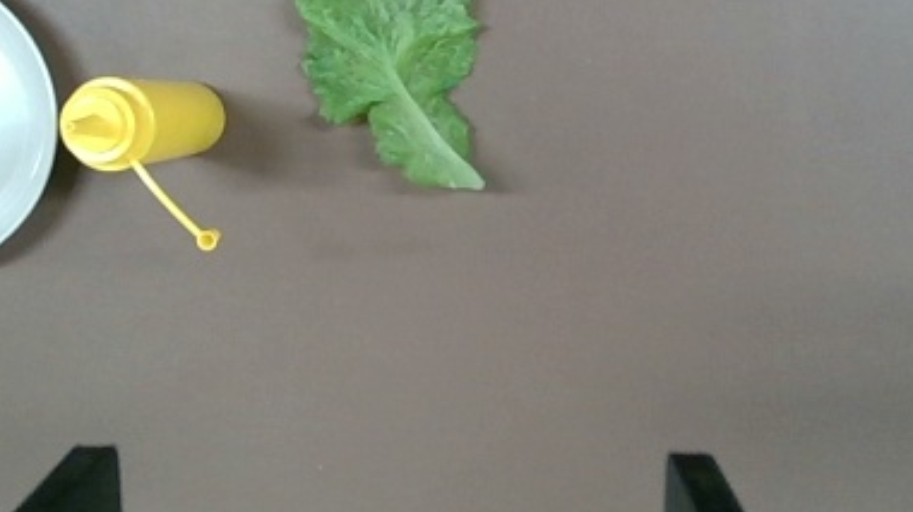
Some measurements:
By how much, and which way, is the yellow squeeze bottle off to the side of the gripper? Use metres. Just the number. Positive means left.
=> 0.138
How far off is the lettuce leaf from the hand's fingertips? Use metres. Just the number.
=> 0.439
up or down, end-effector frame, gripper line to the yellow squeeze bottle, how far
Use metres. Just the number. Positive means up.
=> 0.037
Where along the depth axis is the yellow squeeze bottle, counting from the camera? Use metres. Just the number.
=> 0.416
